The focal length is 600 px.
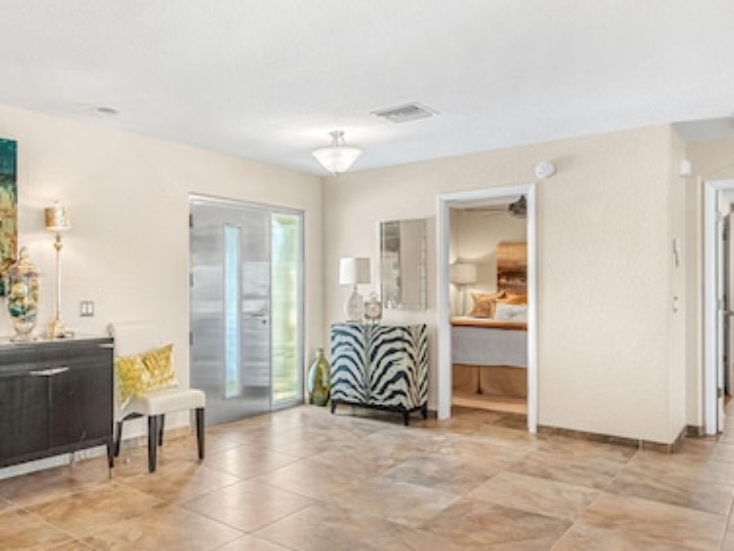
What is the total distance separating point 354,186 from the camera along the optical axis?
6755 mm

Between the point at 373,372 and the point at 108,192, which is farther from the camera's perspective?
the point at 373,372

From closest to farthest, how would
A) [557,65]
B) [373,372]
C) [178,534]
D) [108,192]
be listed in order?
[178,534], [557,65], [108,192], [373,372]

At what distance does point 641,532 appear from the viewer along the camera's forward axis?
3.46 metres

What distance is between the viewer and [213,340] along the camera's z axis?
5.57 meters

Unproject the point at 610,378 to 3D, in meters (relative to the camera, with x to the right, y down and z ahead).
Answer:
(1.96, 0.85, 5.32)

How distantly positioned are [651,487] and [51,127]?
15.8ft

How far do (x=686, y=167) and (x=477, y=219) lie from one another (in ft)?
12.1

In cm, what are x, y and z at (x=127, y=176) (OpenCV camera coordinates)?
(-196, -81, 471)

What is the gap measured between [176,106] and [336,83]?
1188mm

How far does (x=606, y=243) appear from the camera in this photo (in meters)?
5.34

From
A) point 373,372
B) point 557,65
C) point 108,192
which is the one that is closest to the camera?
point 557,65

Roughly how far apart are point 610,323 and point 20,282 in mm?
4575

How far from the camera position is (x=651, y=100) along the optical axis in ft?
14.7

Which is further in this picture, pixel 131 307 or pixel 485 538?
pixel 131 307

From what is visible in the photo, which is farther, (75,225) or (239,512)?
(75,225)

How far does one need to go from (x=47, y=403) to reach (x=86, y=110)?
2067 mm

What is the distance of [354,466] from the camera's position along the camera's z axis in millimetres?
4456

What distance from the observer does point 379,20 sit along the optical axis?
2.92 meters

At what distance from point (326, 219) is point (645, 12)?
434 centimetres

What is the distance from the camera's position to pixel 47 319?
13.5ft

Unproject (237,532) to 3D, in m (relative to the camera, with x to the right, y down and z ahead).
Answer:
(-0.71, 1.39, 3.16)

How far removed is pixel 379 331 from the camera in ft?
19.7
